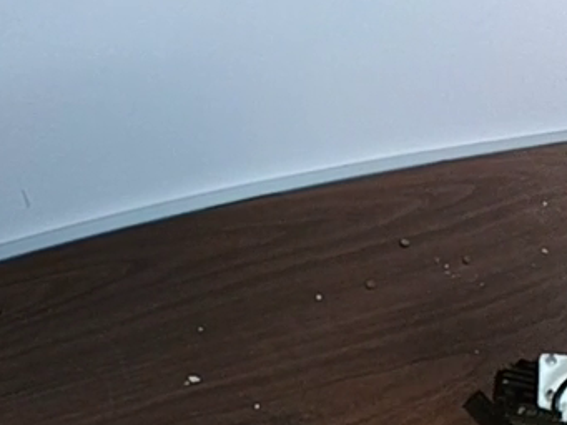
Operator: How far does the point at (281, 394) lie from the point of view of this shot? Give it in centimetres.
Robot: 42.8
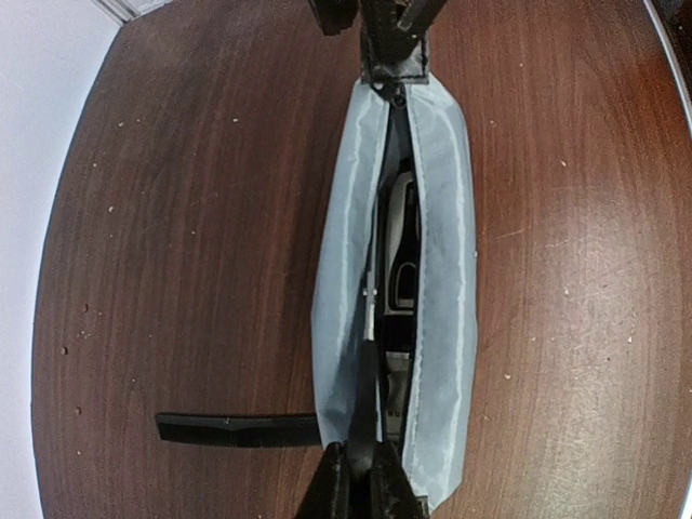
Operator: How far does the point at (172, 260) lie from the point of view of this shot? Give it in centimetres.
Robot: 28.9
